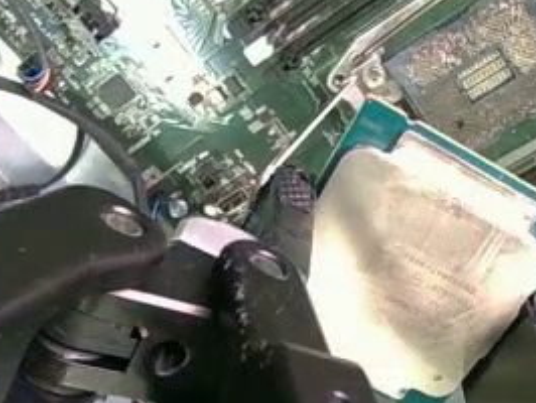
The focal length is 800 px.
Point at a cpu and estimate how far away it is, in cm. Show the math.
Pixel: (438, 275)
Edges: (315, 201), (511, 321)
Apparent span = sqrt((511 - 315)^2 + (321 - 201)^2) = 230 px
Physical span ≈ 4.2 cm
Depth = focal length * physical span / apparent span = 800 * 4.2 / 230 = 14.6 cm
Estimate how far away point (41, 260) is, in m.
0.088
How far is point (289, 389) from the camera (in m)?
0.084
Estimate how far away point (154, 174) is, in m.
0.328
